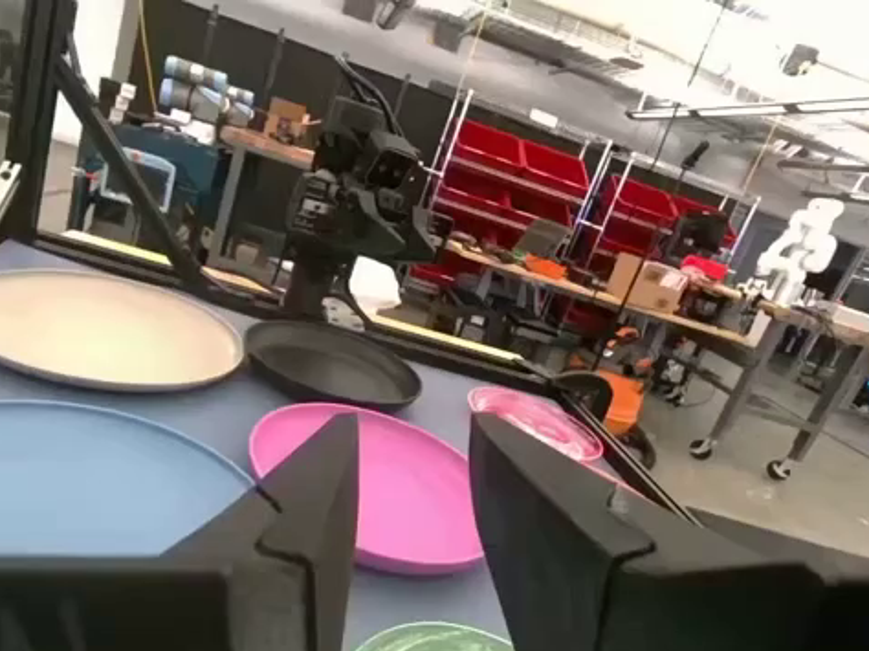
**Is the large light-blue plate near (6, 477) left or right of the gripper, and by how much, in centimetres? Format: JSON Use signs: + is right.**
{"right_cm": -20.9}

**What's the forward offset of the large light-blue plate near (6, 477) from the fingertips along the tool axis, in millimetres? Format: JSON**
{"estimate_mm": 186}

